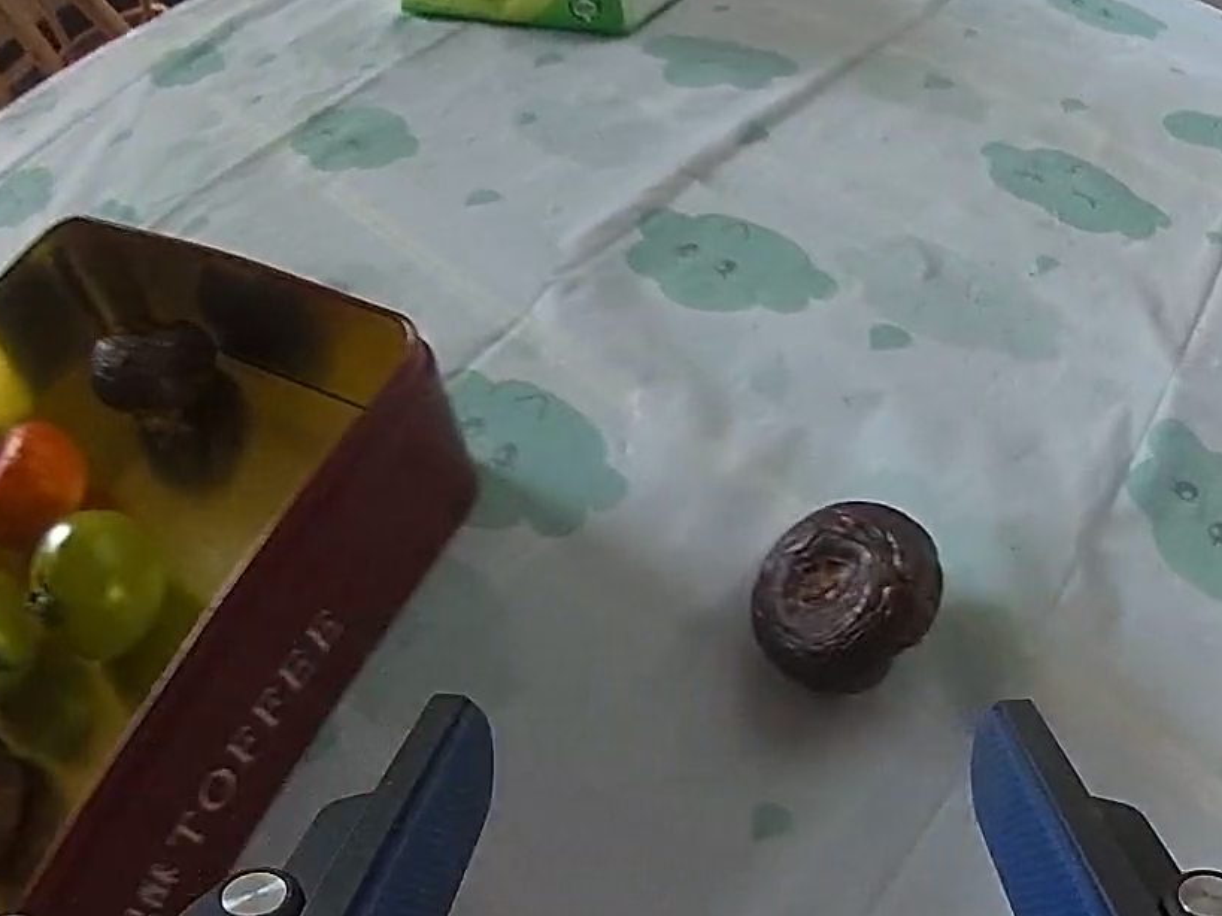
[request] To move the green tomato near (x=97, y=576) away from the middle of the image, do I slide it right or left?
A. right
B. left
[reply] B. left
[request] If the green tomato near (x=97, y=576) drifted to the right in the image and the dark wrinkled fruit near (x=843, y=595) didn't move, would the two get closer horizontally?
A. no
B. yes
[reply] B. yes
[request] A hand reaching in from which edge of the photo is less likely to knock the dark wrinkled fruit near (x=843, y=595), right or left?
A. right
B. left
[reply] B. left
